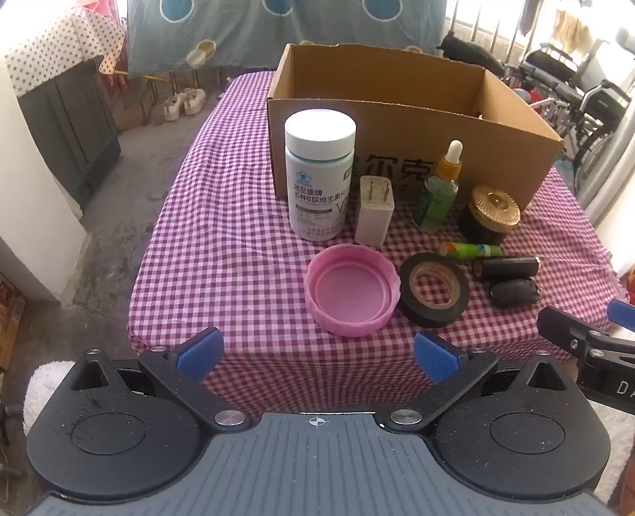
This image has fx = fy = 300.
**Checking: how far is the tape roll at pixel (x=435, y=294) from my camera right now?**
0.235 metres.

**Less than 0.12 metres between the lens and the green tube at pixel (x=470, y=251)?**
No.

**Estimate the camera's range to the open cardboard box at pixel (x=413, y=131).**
0.227 metres.

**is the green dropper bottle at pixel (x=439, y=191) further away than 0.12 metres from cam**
Yes.

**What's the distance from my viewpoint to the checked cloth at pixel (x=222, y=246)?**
0.255 metres.

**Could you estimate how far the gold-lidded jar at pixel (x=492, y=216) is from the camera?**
0.236 metres.

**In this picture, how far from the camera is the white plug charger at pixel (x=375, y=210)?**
0.229 metres.

